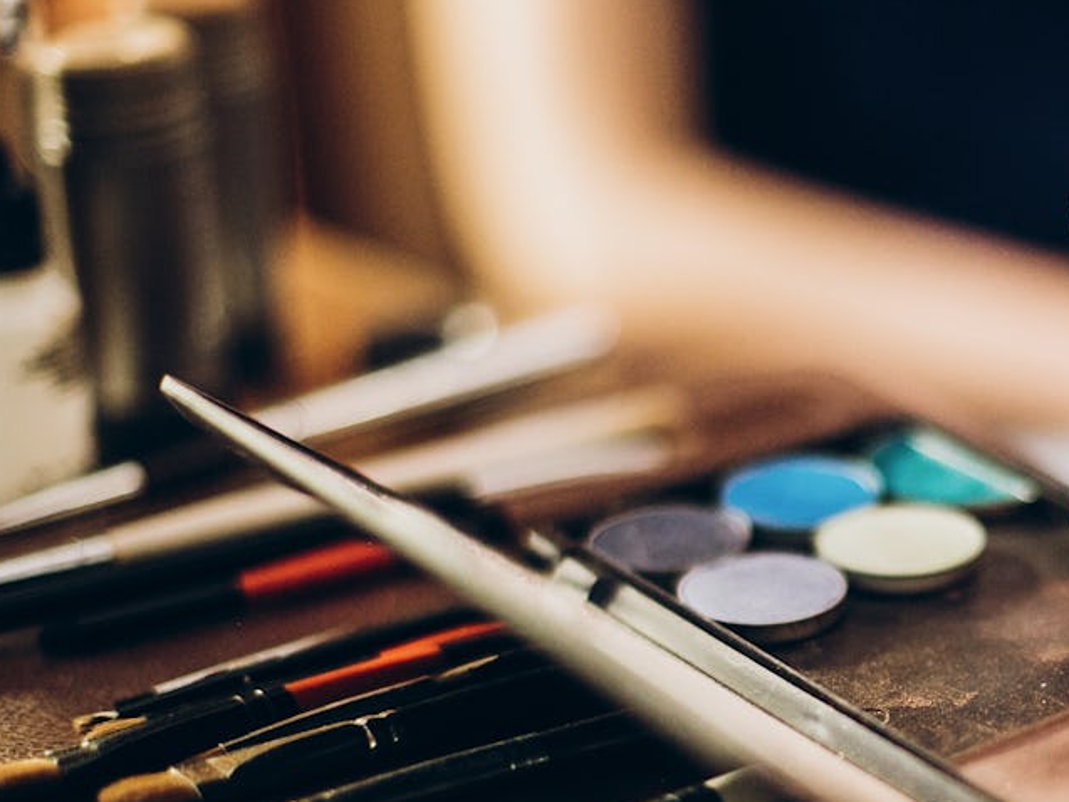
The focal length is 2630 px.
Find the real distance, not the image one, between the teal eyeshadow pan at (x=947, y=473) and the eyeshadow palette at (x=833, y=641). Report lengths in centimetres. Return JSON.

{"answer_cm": 6.5}

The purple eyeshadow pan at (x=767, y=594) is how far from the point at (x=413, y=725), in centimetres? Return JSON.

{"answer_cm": 6.5}

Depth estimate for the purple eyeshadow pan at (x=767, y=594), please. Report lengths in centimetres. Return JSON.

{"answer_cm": 41.9}

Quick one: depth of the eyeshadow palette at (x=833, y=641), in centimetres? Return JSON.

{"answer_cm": 40.9}

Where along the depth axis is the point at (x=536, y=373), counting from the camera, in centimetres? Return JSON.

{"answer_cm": 54.0}

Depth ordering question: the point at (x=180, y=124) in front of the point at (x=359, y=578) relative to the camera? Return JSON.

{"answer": false}

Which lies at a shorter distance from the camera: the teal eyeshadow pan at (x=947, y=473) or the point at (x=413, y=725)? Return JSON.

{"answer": "point at (x=413, y=725)"}

